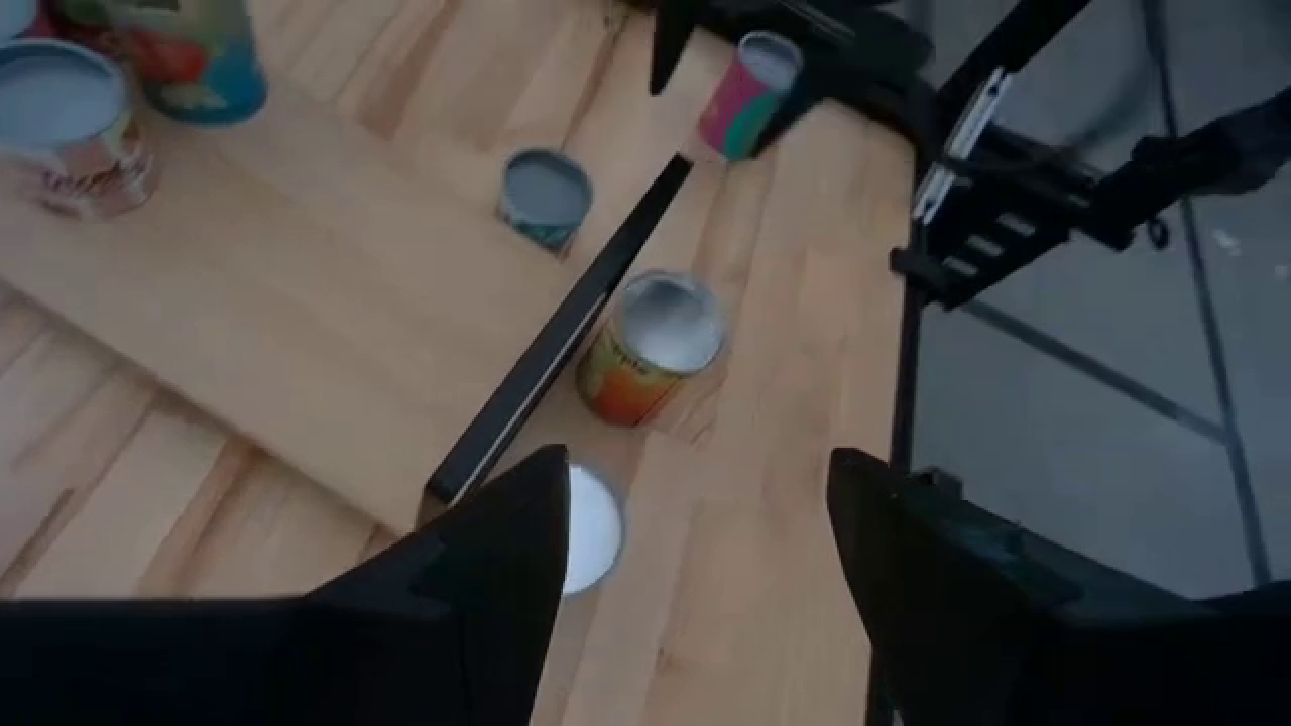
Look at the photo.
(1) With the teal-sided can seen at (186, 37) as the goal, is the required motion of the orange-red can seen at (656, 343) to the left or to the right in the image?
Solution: left
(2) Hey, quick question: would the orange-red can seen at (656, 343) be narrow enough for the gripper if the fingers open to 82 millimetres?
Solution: Yes.
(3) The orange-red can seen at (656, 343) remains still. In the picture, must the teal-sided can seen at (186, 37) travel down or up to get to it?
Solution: down
